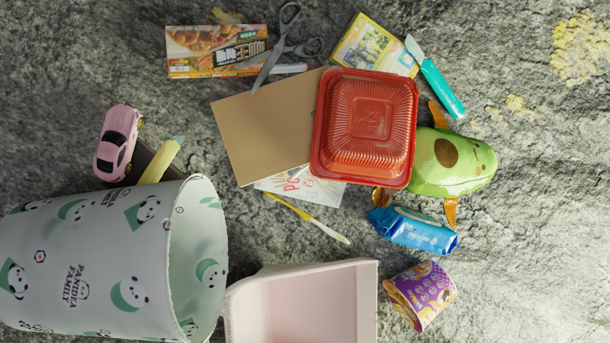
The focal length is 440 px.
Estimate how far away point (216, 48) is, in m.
0.658
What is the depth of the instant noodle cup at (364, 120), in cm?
67.3
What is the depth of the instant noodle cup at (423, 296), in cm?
80.6
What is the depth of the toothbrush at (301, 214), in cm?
77.6
